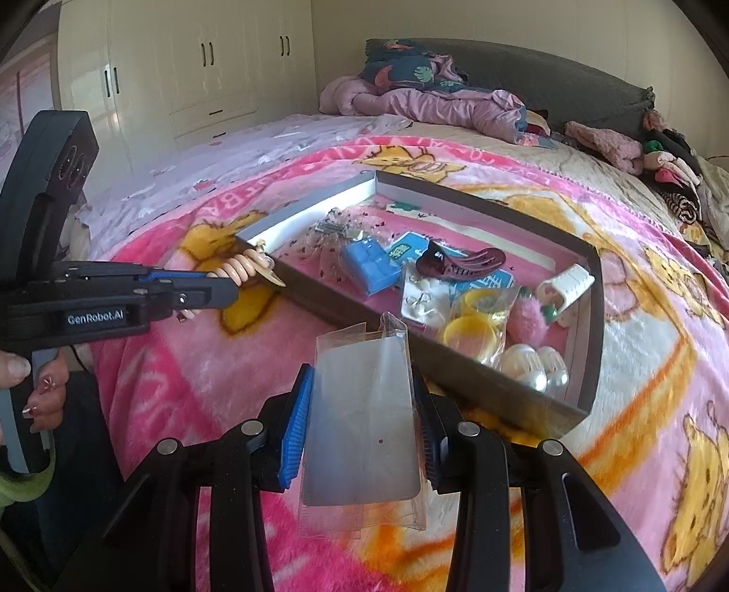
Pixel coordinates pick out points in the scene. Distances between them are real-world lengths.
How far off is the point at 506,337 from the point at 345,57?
2904 mm

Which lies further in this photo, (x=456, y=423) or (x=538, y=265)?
(x=538, y=265)

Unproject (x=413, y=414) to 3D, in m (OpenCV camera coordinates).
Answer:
(0.017, 0.040, 0.091)

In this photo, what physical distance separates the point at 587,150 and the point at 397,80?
1101 mm

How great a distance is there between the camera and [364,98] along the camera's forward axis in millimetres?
1281

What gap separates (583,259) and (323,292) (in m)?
0.28

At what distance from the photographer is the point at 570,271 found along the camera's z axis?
205mm

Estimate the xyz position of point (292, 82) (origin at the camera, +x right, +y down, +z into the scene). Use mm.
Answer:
(-675, -2037, 2143)

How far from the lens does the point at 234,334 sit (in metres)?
0.21

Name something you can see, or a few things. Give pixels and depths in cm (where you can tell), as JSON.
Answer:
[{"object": "wardrobe", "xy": [197, 63]}, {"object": "blue box", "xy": [370, 266], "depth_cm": 22.2}, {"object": "shallow grey tray", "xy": [457, 379], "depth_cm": 15.9}, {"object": "clear plastic bag", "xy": [363, 416]}, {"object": "hair tie", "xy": [247, 268]}]

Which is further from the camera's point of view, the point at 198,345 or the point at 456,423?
the point at 198,345

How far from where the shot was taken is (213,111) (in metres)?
1.72

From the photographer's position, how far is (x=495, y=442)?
0.214ft

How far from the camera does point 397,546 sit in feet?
0.35

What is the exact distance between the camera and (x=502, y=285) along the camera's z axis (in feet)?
0.81

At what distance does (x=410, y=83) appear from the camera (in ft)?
3.74

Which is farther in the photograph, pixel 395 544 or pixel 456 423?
pixel 395 544

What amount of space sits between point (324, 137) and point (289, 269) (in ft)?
2.38
